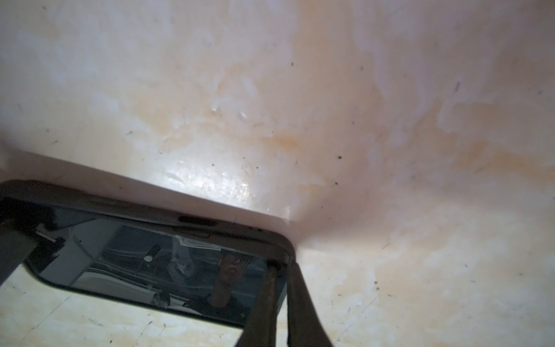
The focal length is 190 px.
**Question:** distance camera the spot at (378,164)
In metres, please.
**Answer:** around 0.08 metres

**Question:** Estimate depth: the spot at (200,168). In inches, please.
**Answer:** around 3 inches

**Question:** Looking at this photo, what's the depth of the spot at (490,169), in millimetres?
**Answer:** around 81 millimetres

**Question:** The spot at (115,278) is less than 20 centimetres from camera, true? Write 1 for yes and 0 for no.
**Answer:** 1

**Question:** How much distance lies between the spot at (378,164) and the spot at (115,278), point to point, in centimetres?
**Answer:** around 16 centimetres

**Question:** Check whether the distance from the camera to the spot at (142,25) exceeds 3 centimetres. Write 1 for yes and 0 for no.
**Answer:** 1

